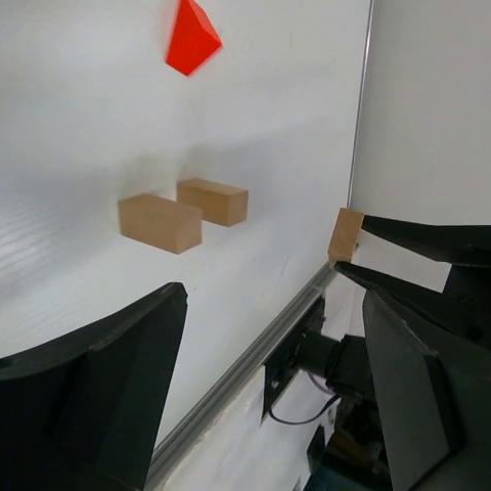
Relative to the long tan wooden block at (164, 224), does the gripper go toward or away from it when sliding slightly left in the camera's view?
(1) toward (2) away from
1
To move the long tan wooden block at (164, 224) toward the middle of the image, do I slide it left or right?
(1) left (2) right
2
